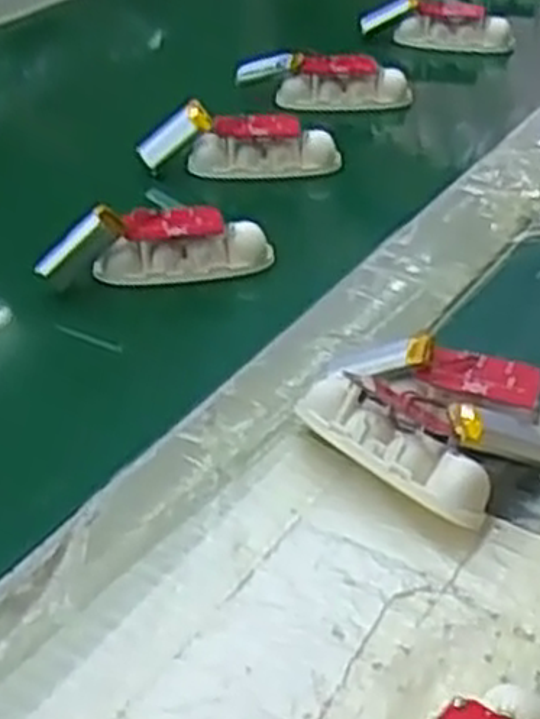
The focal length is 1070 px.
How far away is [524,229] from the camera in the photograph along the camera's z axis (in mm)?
424

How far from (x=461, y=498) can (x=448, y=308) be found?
0.375ft

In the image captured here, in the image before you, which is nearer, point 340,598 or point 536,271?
point 340,598

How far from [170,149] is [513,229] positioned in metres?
0.154

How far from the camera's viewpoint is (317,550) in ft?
0.920

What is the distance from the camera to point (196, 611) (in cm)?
26.3

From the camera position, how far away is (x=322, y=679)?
24.5 centimetres

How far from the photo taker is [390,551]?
11.00 inches

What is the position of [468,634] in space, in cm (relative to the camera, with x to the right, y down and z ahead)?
(4.8, 6.7, 25.6)

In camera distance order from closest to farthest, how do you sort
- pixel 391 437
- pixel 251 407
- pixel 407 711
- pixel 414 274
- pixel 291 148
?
1. pixel 407 711
2. pixel 391 437
3. pixel 251 407
4. pixel 414 274
5. pixel 291 148

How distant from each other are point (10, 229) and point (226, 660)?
68.7 cm

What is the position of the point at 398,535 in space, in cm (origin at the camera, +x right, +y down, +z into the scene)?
(3.5, 4.7, 28.4)

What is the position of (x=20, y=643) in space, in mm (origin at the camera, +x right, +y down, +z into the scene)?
(-59, 68, 255)

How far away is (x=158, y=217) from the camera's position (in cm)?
40.1

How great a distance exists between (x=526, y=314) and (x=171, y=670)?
0.642 ft

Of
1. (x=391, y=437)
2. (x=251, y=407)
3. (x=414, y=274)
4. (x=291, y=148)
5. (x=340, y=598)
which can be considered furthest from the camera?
(x=291, y=148)

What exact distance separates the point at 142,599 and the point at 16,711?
4.2cm

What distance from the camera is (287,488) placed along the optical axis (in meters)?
0.300

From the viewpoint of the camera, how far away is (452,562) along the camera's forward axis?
0.902 feet

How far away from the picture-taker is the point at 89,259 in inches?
15.40

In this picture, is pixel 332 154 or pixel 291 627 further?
pixel 332 154

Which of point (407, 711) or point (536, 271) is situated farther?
point (536, 271)

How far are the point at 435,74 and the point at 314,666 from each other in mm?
448
